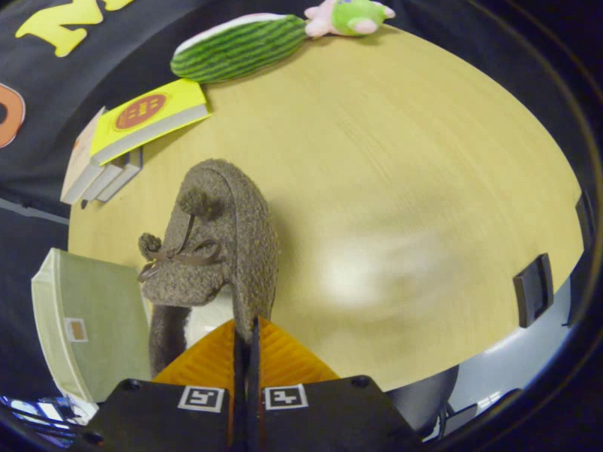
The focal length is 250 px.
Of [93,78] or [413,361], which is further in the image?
[93,78]

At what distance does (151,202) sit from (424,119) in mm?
498

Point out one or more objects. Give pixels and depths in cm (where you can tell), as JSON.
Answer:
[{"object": "green striped plush", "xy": [240, 46], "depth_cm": 31.6}, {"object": "pink-and-green soft toy", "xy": [349, 16]}, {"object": "pale green storage box", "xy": [86, 320], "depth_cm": 21.3}, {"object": "round pale wooden table", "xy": [416, 174], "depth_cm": 27.0}]

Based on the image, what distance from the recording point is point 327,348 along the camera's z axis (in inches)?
9.94

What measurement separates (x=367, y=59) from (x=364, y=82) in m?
0.082

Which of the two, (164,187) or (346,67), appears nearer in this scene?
(346,67)

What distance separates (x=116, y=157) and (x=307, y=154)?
1.382 feet

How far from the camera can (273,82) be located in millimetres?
385

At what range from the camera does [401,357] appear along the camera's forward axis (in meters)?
0.223

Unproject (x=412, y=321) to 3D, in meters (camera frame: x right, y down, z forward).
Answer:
(0.129, 0.116, 0.233)

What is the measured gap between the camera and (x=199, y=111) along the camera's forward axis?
404mm

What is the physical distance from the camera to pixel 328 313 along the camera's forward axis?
26.4 centimetres

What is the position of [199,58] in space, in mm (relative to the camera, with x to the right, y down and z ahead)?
(-167, -368, 332)

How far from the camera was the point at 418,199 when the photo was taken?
10.37 inches

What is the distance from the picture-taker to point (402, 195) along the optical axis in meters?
0.271

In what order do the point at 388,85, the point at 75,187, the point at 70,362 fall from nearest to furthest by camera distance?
the point at 70,362
the point at 388,85
the point at 75,187

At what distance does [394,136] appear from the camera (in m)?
0.290

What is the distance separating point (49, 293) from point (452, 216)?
68.3 centimetres
